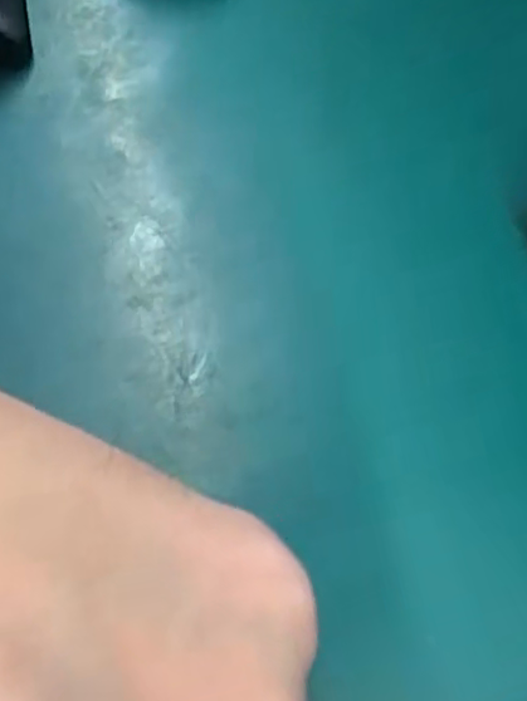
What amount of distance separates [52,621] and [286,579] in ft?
0.107

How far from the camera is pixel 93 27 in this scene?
0.650 feet

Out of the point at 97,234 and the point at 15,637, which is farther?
the point at 97,234

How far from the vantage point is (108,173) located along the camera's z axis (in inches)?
7.43

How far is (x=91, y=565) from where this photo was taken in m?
0.098

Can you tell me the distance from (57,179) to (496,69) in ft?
0.433

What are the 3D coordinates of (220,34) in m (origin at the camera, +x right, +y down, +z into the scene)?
(-0.012, -0.089, 0.204)

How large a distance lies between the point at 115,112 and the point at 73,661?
0.143 m

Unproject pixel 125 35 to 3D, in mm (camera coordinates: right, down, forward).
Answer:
(-38, -86, 198)

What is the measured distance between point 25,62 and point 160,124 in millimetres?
40

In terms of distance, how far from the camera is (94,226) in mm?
185

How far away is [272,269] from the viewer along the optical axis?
7.30 inches

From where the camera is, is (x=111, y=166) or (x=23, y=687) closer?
(x=23, y=687)

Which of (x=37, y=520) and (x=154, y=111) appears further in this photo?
(x=154, y=111)

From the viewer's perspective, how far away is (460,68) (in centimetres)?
21.9

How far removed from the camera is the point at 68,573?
96 millimetres

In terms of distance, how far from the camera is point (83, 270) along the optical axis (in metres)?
0.184

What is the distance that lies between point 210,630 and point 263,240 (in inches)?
4.22

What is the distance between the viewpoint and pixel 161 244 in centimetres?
18.5

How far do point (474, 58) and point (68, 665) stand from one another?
0.198 m

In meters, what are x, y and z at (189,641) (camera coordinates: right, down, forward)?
(-0.009, 0.035, 0.098)
